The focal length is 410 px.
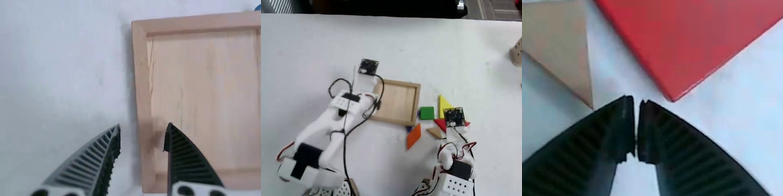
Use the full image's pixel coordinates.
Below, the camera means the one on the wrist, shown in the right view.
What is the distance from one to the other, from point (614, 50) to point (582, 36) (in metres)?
0.012

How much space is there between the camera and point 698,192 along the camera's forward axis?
0.307ft

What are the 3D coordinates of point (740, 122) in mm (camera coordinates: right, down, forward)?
(31, 9, 145)

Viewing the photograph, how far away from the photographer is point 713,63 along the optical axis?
138 millimetres

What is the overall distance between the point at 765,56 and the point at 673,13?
3.7cm

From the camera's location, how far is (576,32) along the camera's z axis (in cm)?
13.1

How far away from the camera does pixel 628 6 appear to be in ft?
0.438

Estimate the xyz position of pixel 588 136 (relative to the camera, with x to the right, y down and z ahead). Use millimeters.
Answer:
(-18, 10, 113)

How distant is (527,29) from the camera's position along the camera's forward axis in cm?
12.8

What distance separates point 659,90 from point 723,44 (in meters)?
0.027

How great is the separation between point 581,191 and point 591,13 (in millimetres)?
64

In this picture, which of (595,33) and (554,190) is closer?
(554,190)

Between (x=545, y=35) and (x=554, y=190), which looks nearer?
(x=554, y=190)

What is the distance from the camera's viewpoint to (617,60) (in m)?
0.137

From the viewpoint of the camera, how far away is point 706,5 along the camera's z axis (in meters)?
0.138

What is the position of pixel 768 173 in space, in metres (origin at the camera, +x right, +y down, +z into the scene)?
(0.041, 0.027, 0.149)

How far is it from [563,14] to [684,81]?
0.045 meters

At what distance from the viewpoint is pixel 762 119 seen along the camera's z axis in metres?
0.146

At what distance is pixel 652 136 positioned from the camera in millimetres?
117

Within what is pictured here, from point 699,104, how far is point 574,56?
0.046 meters
